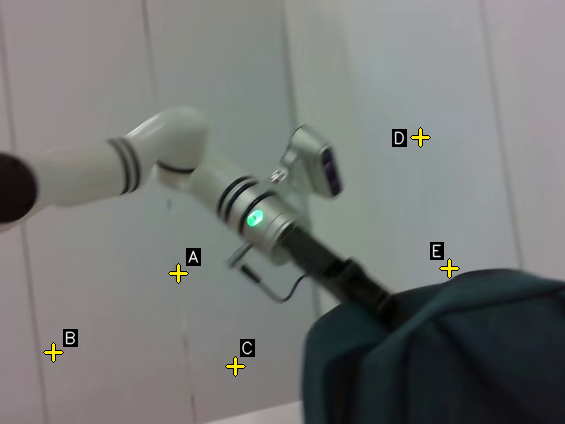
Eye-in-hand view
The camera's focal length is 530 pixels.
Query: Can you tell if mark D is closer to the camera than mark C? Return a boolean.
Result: True
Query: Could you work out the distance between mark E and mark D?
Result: 0.22m
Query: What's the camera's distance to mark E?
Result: 0.87m
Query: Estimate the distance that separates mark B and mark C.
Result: 0.46m
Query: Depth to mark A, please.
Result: 1.40m
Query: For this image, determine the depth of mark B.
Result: 1.37m
